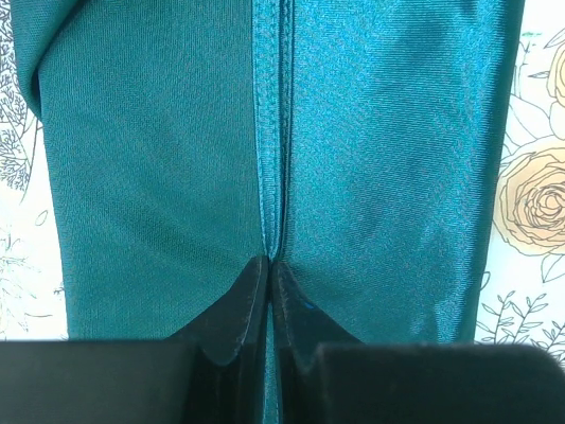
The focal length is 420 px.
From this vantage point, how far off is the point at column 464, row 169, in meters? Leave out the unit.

0.132

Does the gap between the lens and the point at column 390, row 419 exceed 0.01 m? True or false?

True.

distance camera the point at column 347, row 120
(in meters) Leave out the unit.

0.135

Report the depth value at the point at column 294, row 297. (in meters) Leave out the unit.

0.104

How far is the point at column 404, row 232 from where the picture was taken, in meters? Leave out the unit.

0.140

